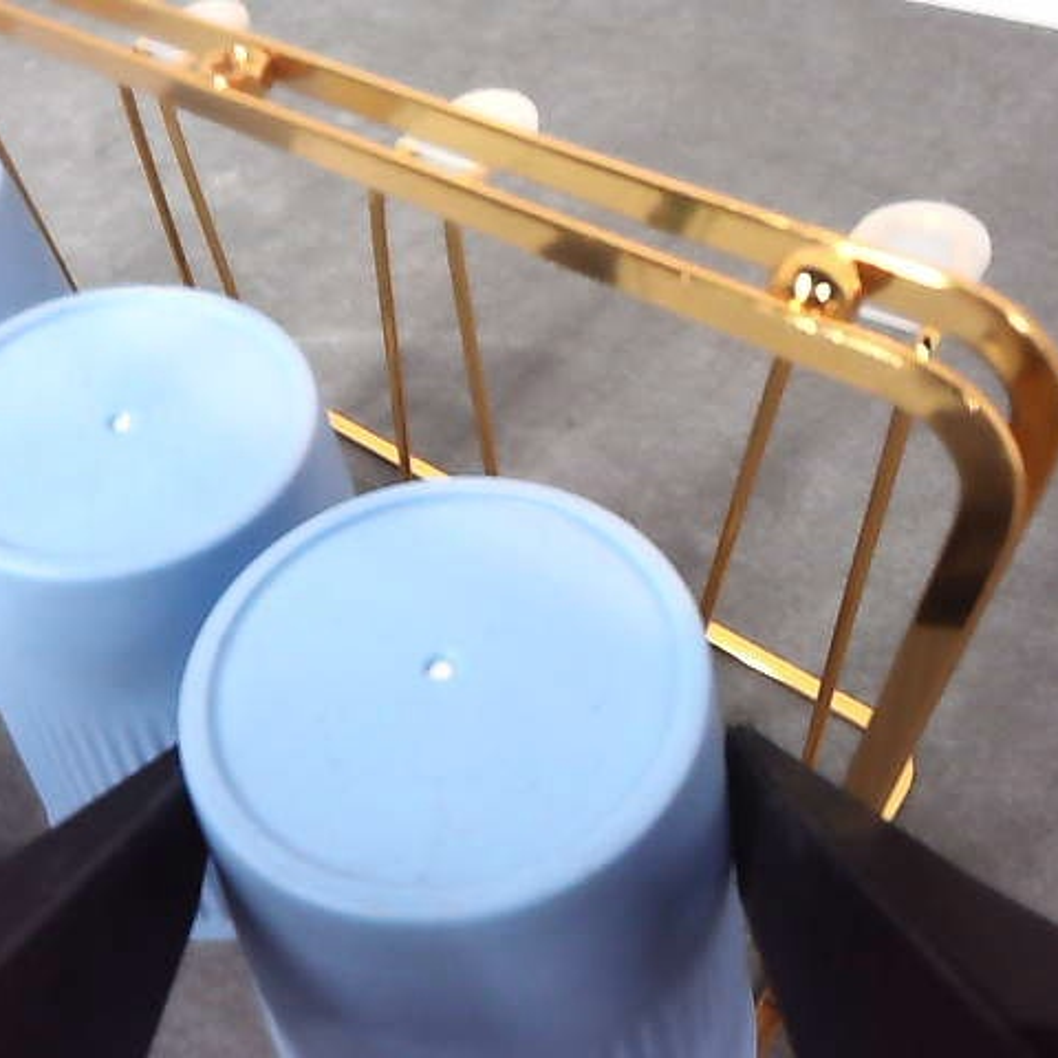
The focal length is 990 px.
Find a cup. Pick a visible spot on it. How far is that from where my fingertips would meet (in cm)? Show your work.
Where the fingertips would meet: pixel (472, 764), depth ≈ 12.3 cm
Cup: pixel (450, 732), depth ≈ 9.7 cm
Ahead = object depth - fingertip depth = 9.7 - 12.3 = -2.6 cm
Right of the fingertips ≈ -0.2 cm
Down from the fingertips ≈ -0.9 cm
Total distance = √(ahead² + right² + down²) = √((-2.6)² + (-0.2)² + (-0.9)²) = 2.8 cm
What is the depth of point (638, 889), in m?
0.091
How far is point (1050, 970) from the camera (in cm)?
7.2
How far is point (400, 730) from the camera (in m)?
0.098
